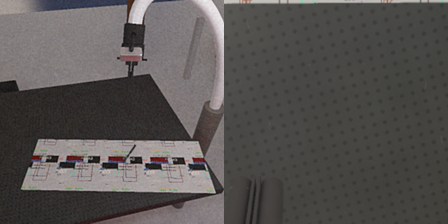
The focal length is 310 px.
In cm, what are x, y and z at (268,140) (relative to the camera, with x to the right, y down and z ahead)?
(-7.5, 3.3, 34.5)

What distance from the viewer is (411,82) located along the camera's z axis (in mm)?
360

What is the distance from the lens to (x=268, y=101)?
33.4 centimetres

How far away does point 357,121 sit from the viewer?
36.0 centimetres

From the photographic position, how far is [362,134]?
0.36m

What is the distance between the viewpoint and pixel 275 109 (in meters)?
0.34

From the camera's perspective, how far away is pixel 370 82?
0.35 metres

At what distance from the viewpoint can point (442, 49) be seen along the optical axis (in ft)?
1.17

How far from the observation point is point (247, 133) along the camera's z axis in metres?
0.34

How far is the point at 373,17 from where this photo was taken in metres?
0.33

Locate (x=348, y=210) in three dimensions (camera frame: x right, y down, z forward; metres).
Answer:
(0.012, 0.113, 0.385)
